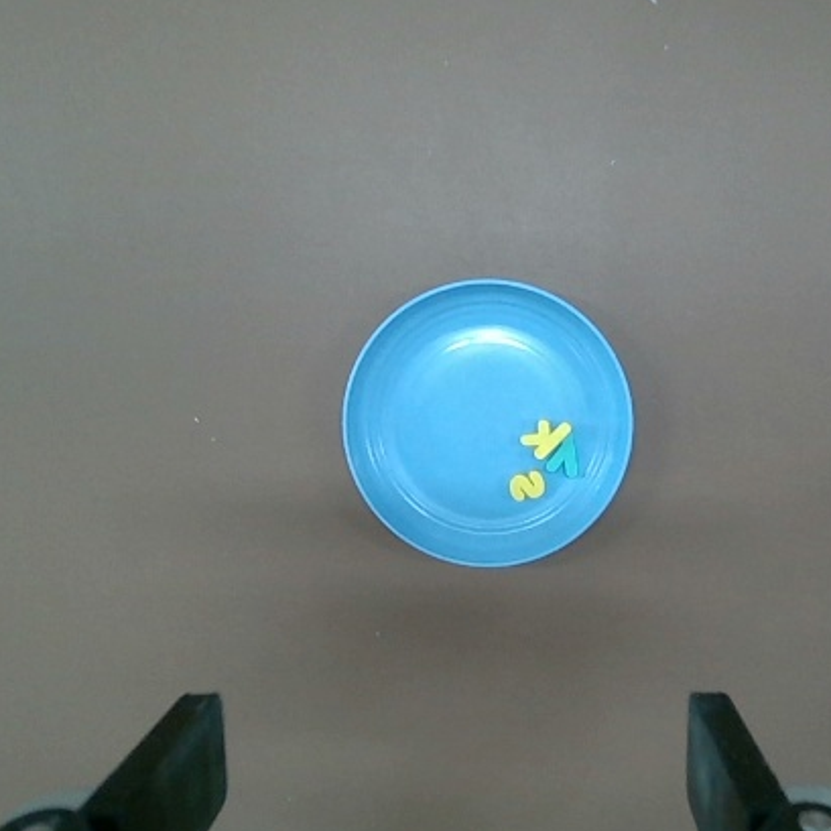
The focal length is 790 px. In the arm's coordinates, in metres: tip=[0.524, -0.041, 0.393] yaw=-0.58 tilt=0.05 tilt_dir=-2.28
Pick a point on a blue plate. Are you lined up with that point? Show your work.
Blue plate: pixel (486, 403)
Where the gripper would land: (497, 424)
Offset right in the picture ≈ -0.007 m
Offset up in the picture ≈ 0.014 m
Picture right, in the arm's axes = (cos(yaw), sin(yaw)) = (cos(-0.58), sin(-0.58)) = (0.836, -0.548)
Picture up, in the arm's axes = (-sin(yaw), cos(yaw)) = (0.548, 0.836)
Move = offset right * picture right + offset up * picture up = -0.007 * (0.836, -0.548) + 0.014 * (0.548, 0.836) = (0.002, 0.016) m
Target = tip + move = (0.524, -0.041) + (0.002, 0.016) = (0.526, -0.025) m
Distance to move = sqrt(0.002^2 + 0.016^2) = 0.016 m
Lined up (within 0.02 m)? 0.016 < 0.02, so yes
